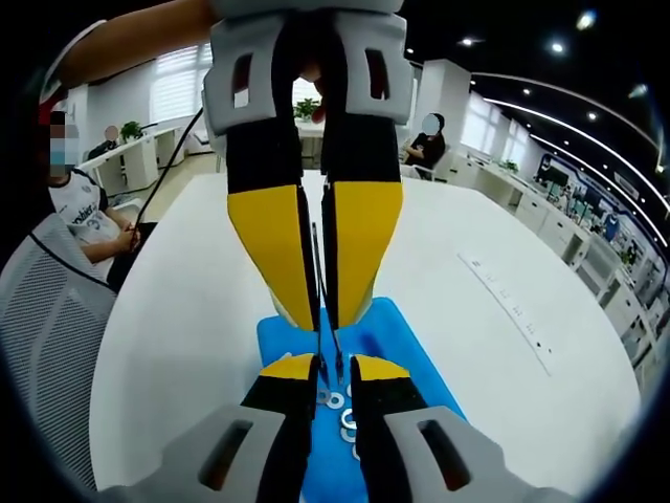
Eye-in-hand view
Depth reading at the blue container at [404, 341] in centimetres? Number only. 18.0
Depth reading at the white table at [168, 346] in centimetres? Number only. 16.5
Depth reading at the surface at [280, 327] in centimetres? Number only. 16.6
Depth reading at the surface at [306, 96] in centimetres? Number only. 277.1
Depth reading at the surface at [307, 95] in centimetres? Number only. 278.6
